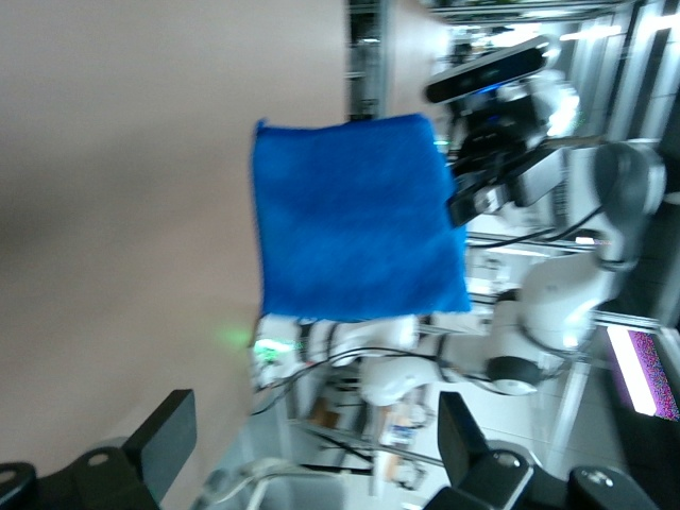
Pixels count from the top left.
Q: Range to the point at (x=267, y=86)?
A: Roughly 96.8 centimeters
Q: Distance from camera: which is greater, the point at (x=414, y=228) or the point at (x=69, y=268)?
A: The point at (x=69, y=268)
Q: Does the gap between the lens and the point at (x=204, y=54) exceed 30 centimeters?
A: Yes
Q: what depth is the point at (x=165, y=151) at
A: Roughly 69.1 centimeters
Q: Need depth of the point at (x=328, y=347) from the camera.
A: Roughly 102.1 centimeters
Q: Depth reading at the point at (x=137, y=120)?
A: Roughly 62.8 centimeters
Q: Between the point at (x=165, y=151) and the point at (x=267, y=86), what's the distance?
A: Roughly 37.8 centimeters
